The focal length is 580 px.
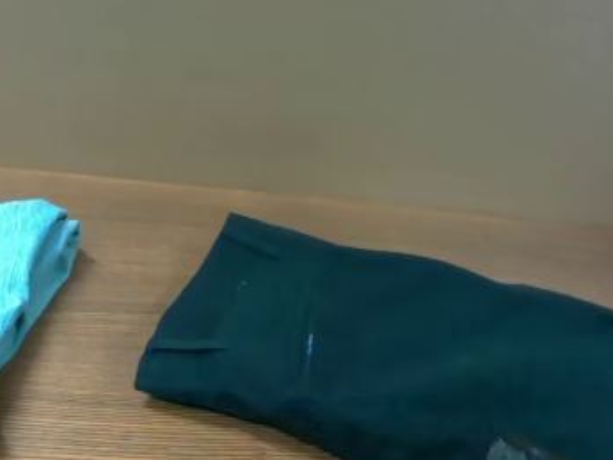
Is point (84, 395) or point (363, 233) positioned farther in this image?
point (363, 233)

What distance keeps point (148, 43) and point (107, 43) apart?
38mm

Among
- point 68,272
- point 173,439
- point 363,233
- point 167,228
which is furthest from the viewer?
point 363,233

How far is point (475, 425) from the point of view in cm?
35.5

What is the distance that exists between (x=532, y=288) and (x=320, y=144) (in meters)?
0.245

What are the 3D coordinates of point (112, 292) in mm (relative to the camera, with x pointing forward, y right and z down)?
(411, -144, 46)

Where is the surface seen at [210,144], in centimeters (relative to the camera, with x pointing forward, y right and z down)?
(59.6, -10.1, -8.8)

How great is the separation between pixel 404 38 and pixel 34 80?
1.172 feet

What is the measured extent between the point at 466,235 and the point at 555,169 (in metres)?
0.142

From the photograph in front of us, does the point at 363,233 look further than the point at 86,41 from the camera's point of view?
Yes

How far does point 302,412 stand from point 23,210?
0.248 metres

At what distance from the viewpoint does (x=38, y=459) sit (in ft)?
0.884

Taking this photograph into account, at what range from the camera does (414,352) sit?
0.412m

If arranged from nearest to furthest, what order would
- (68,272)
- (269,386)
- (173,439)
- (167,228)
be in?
(173,439), (269,386), (68,272), (167,228)

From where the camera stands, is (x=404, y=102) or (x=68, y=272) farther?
(x=404, y=102)

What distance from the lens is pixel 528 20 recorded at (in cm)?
59.7

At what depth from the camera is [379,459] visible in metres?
0.321

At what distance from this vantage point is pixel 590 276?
2.003ft

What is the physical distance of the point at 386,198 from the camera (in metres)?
0.671

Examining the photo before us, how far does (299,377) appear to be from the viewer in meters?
0.359

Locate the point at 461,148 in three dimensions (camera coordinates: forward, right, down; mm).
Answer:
(656, 161, -86)

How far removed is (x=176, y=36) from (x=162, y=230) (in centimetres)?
18.3

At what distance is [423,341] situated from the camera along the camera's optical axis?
1.399ft
